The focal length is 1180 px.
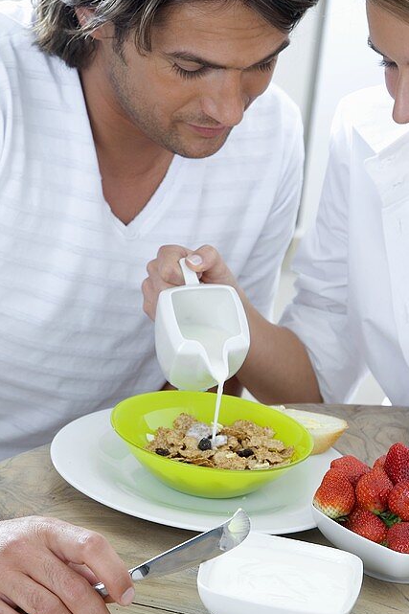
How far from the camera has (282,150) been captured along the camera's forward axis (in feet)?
5.67

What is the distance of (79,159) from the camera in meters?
1.51

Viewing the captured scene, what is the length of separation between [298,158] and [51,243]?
17.3 inches

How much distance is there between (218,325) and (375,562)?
360 millimetres

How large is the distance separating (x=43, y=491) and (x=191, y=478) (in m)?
0.15

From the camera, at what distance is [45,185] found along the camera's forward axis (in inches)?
59.1

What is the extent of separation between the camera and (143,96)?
1.44 metres

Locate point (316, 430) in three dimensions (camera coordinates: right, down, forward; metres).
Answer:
(0.12, 0.14, 1.31)

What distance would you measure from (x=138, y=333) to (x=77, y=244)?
18 centimetres

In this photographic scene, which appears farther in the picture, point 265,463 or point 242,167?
point 242,167

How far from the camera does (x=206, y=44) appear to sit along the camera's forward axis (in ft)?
4.48

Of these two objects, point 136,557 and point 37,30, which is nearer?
point 136,557

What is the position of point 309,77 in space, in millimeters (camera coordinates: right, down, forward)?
(310, -676, 3433)

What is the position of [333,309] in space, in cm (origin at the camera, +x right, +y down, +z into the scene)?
(20, 0, 178)

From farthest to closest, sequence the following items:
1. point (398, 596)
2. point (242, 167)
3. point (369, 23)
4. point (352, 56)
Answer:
point (352, 56) > point (242, 167) > point (369, 23) > point (398, 596)

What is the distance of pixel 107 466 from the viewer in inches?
47.1

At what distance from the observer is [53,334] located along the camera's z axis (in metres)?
1.56

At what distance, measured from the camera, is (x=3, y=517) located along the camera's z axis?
1104 millimetres

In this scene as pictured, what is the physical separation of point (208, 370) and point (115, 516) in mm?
207

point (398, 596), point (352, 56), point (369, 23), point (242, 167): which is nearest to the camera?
point (398, 596)

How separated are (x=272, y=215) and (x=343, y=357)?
236 millimetres

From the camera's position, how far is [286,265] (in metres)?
3.67

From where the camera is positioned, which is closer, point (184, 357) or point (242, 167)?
point (184, 357)
